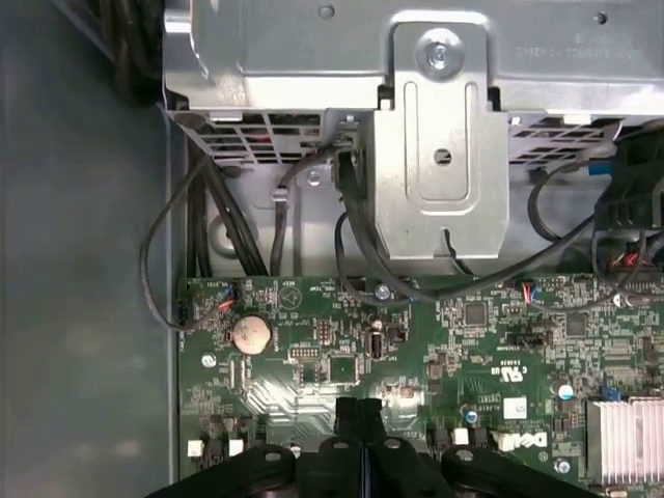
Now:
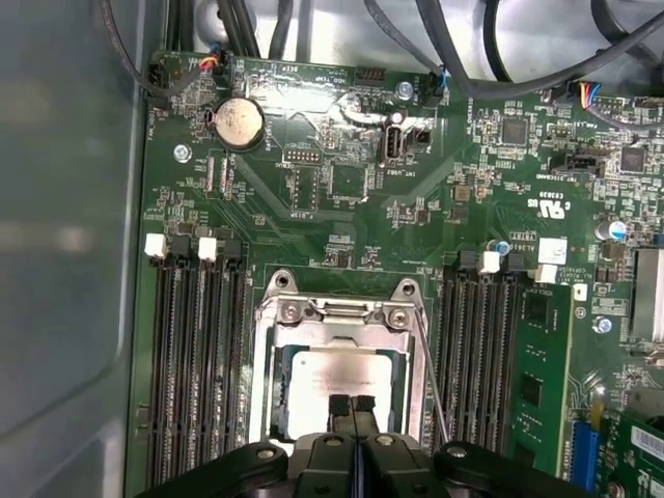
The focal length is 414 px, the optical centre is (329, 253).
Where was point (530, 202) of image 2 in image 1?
[493, 370]
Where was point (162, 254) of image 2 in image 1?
[200, 453]
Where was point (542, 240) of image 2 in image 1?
[505, 400]
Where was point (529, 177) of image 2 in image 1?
[491, 350]
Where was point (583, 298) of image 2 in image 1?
[544, 444]
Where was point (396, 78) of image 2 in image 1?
[375, 281]
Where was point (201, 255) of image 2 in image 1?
[231, 453]
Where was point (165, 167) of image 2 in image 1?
[195, 371]
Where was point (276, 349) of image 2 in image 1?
out of view
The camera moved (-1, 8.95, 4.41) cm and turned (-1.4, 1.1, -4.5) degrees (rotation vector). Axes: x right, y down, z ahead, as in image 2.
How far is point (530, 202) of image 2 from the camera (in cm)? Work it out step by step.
Same point in image 1: (493, 370)
Lens distortion: small
Corrected for the turn = (493, 370) rotated by (1.4, -1.1, 4.5) degrees = (474, 370)
Disparity in y = 370 − 202 = 168 px
Pixels from centre = 370 − 253 = 117 px
Depth = (focal length × move down − pixels from centre × move ahead) ÷ disparity = (414 × 8.95 − 117 × 4.41) ÷ 168 = (3705.3 − 515.97) ÷ 168 = 3189.33 ÷ 168 = 19.0 cm
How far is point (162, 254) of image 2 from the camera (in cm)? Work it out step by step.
Same point in image 1: (200, 453)
Lens distortion: small
Corrected for the turn = (200, 453) rotated by (1.4, -1.1, 4.5) degrees = (178, 431)
Disparity in y = 431 − 254 = 177 px
Pixels from centre = 431 − 253 = 178 px
Depth = (focal length × move down − pixels from centre × move ahead) ÷ disparity = (414 × 8.95 − 178 × 4.41) ÷ 177 = (3705.3 − 784.98) ÷ 177 = 2920.32 ÷ 177 = 16.5 cm
